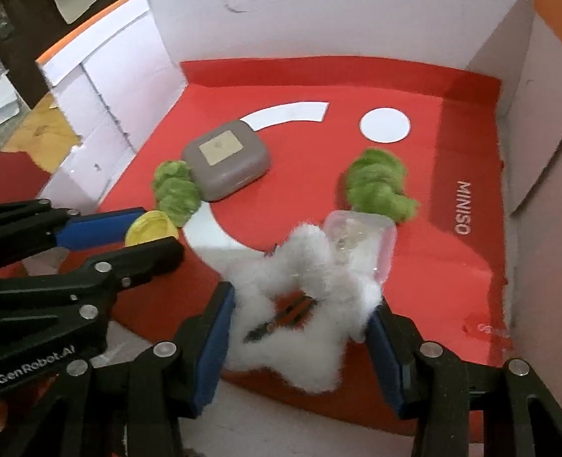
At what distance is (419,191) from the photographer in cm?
15.2

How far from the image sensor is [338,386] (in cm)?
11.0

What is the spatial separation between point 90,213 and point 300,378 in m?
0.187

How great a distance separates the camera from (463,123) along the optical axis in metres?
0.164

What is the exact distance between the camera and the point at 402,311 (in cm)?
12.1

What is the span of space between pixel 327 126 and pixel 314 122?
0.010 metres

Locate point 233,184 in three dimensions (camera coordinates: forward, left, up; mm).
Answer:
(169, 27, 25)

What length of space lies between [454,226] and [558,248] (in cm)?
5.8

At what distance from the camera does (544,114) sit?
0.330 ft

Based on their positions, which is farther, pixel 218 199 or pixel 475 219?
pixel 218 199

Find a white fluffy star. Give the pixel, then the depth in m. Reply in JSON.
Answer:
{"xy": [298, 292], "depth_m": 0.120}

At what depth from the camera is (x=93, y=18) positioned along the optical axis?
0.477ft

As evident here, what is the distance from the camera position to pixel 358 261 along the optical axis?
12.3cm

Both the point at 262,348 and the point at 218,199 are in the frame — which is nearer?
the point at 262,348

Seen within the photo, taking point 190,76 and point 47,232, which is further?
point 190,76

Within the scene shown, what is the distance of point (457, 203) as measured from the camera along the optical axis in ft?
0.467

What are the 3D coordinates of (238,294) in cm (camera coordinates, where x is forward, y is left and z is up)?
(11.6, 1.6, -2.5)

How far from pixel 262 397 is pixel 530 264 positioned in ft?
0.428
